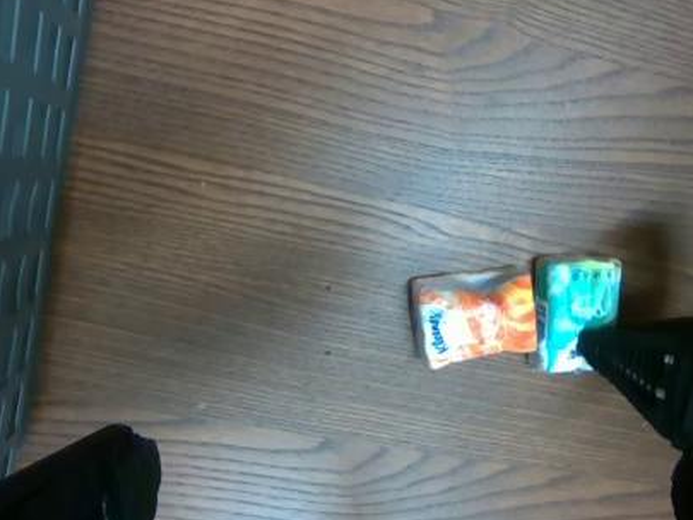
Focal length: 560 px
<question>What depth does the camera see pixel (444, 82) at? [centimetres] A rough figure will do.</question>
<answer>35</answer>
<question>need distance pixel (154, 137) to pixel (363, 433)
[centimetres] A rough figure will do.</question>
<answer>23</answer>
<question>Find the depth of pixel (165, 238). [centimetres] A rough figure will do.</question>
<answer>35</answer>
<question>How far is pixel (31, 243) from me, looking through this camera? [centimetres] A rough figure will do.</question>
<answer>31</answer>
<question>Distance from camera to pixel (260, 491): does it exceed 70 centimetres? Answer yes or no.</question>
<answer>No.</answer>
